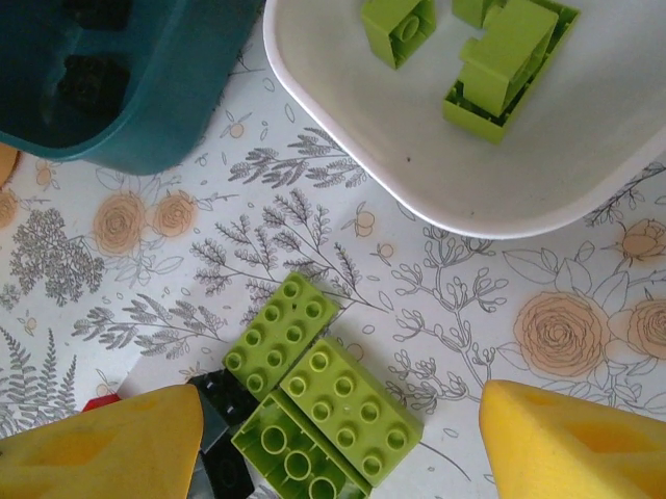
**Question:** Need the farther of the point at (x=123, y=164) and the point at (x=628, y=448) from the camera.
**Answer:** the point at (x=123, y=164)

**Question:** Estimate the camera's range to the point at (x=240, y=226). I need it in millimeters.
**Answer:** about 237 millimeters

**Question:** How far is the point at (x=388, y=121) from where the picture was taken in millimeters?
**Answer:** about 218 millimeters

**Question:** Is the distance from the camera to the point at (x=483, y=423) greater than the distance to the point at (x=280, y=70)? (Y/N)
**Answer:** N

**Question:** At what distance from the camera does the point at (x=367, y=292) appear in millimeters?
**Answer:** about 212 millimeters

